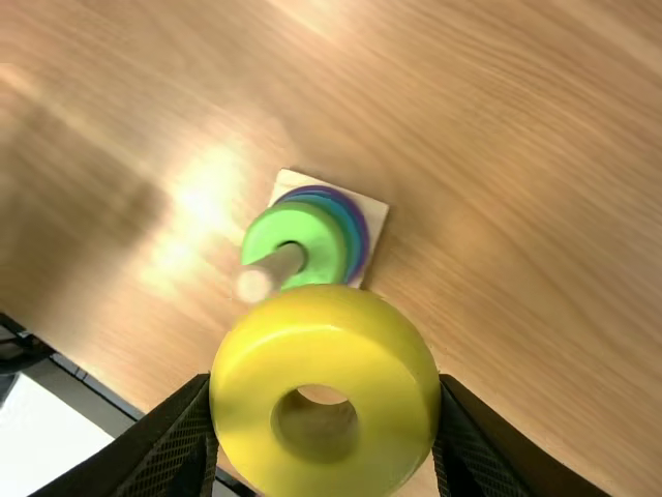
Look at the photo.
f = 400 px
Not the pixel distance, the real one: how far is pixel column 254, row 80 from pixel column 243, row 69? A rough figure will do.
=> 0.01 m
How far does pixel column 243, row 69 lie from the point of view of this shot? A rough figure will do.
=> 0.30 m
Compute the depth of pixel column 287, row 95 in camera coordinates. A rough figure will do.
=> 0.30 m
